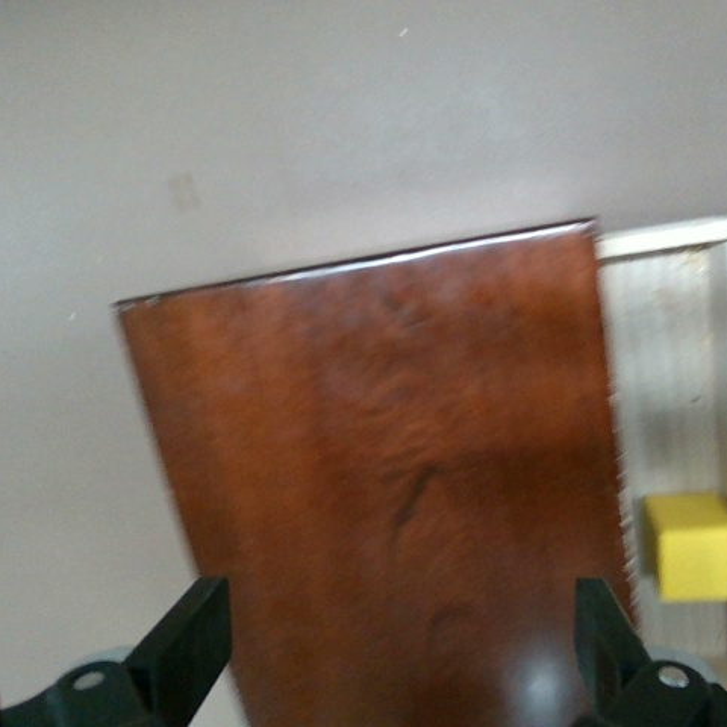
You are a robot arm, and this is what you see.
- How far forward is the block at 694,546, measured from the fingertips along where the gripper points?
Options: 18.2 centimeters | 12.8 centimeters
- 18.2 centimeters
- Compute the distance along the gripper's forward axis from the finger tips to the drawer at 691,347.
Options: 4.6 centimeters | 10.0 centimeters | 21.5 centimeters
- 21.5 centimeters
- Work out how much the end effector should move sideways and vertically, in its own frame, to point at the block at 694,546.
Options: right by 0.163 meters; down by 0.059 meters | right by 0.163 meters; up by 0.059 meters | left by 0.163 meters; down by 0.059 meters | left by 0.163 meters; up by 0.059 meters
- right by 0.163 meters; down by 0.059 meters
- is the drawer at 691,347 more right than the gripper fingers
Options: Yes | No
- Yes
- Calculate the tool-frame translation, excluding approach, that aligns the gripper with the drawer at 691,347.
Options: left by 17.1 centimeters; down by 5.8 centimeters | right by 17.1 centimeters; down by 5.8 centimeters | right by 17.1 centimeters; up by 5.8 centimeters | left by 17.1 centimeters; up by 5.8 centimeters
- right by 17.1 centimeters; up by 5.8 centimeters
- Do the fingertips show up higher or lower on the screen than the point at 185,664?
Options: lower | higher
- higher
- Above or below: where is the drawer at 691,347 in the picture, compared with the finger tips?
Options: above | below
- above
